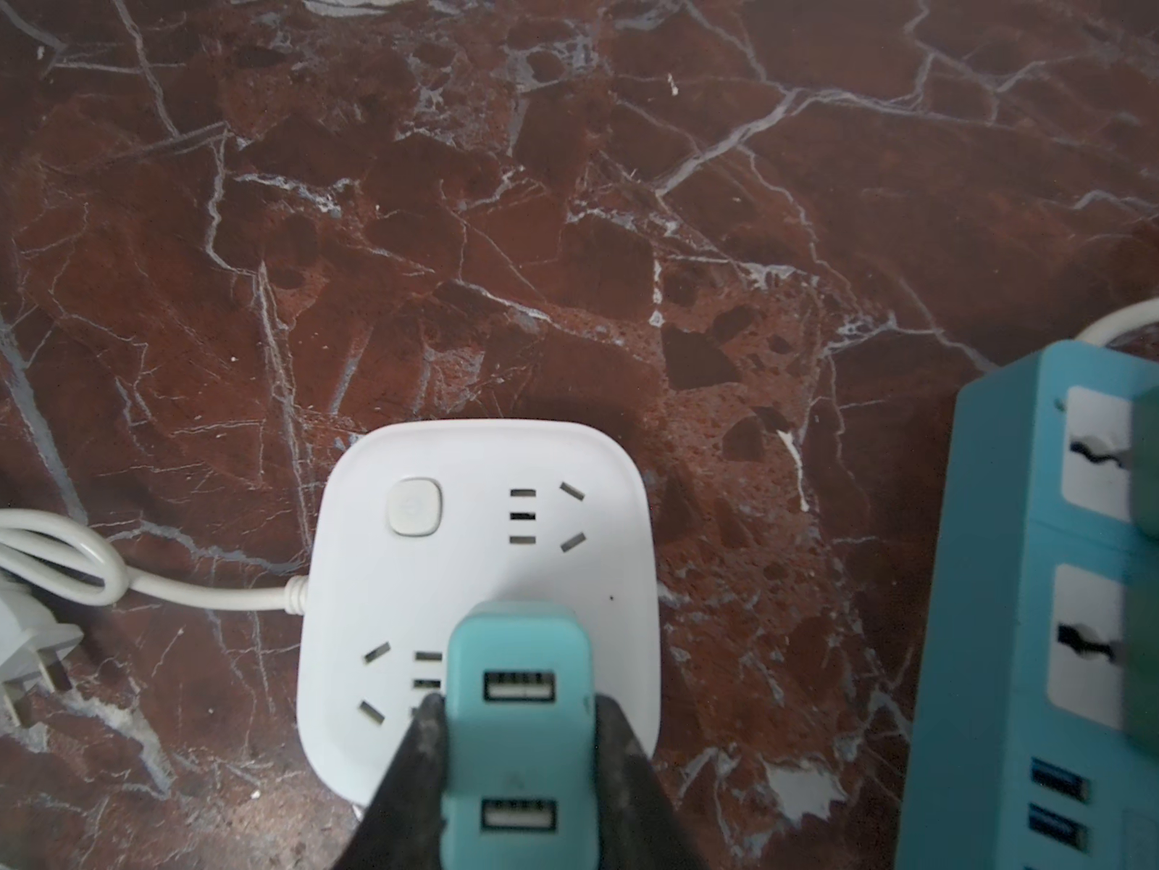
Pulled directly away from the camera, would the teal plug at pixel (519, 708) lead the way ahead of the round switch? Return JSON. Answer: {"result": "no"}
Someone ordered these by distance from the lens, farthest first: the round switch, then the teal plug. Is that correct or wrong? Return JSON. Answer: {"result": "correct"}
